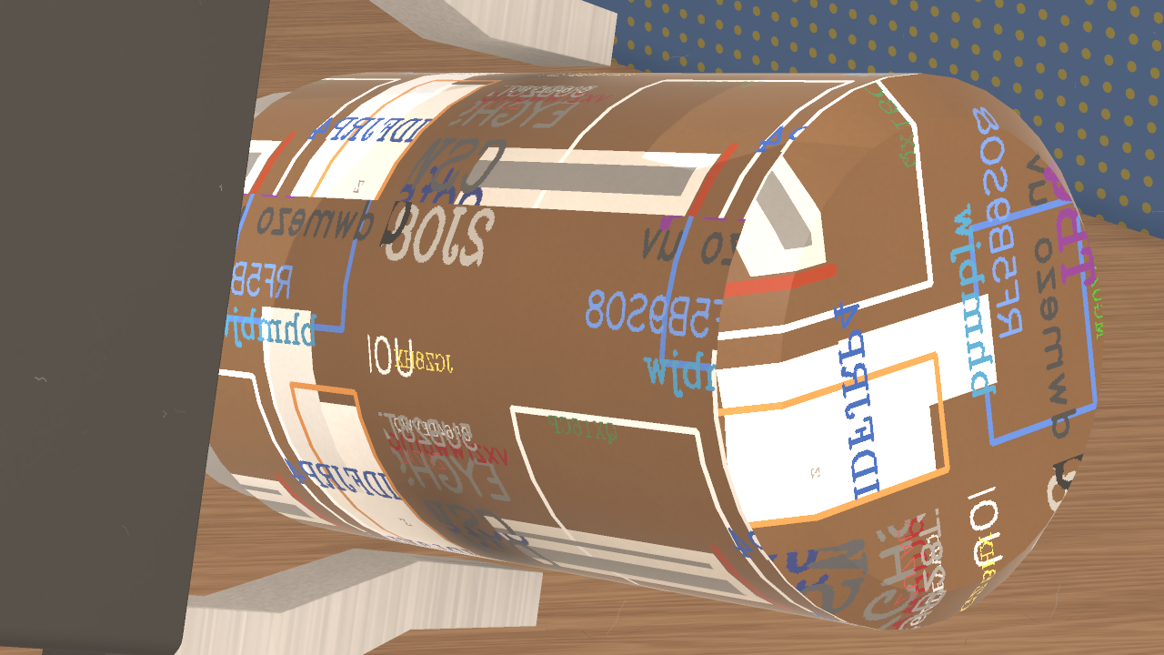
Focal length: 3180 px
Say the depth of the jar at (666,330).
approximately 42.8 cm
How far off is the surface at (695,325) from whoever took this picture?
approximately 42.4 cm
How far back from the lens is the surface at (518,374)?
approximately 45.1 cm
The jar at (666,330) and the surface at (461,236): distance?
approximately 4.8 cm
Find the distance between the surface at (461,236) and the camera.
approximately 46.4 cm
Does the surface at (604,504) lie beyond 60 cm of the camera? True or false?
false
what depth is the surface at (231,310) at
approximately 50.4 cm
